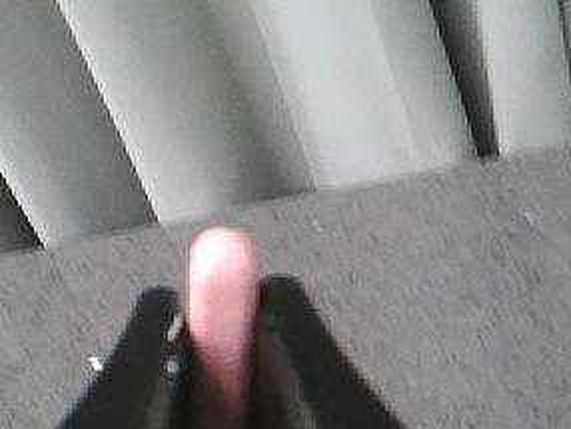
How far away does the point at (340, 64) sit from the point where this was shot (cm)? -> 50.5
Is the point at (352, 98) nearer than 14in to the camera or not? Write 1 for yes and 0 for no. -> 0
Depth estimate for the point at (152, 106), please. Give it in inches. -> 20.9
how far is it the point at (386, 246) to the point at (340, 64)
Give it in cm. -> 9.5
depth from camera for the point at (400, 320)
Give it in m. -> 0.454
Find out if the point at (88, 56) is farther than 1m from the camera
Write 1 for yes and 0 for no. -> 0
